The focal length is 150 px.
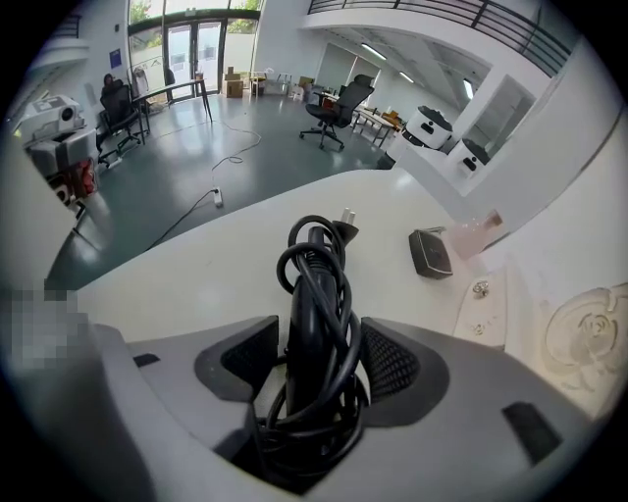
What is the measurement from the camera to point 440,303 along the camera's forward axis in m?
0.164

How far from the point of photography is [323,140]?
2066mm

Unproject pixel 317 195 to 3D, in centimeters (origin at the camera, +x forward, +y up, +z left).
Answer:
(21.3, 7.5, 0.1)

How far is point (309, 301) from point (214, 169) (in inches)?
72.71

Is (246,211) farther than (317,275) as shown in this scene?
Yes

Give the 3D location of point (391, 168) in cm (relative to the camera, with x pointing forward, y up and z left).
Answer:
(180.8, 108.9, -101.5)

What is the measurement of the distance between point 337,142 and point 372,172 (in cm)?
247.8

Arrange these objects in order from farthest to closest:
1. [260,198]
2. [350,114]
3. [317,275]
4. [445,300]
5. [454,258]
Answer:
1. [350,114]
2. [260,198]
3. [454,258]
4. [445,300]
5. [317,275]

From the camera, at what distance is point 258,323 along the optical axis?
90mm

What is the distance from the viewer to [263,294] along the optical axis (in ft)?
0.425

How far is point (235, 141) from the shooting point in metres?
1.615

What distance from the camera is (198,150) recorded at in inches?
55.23

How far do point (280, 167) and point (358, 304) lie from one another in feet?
5.675

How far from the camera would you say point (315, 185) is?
22.3cm

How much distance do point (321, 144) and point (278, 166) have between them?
877 mm

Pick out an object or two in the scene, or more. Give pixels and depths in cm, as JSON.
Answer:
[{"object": "black plastic hair dryer", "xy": [314, 325], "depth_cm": 8.9}]

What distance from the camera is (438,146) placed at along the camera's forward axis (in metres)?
1.308

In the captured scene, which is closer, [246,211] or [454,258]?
[246,211]
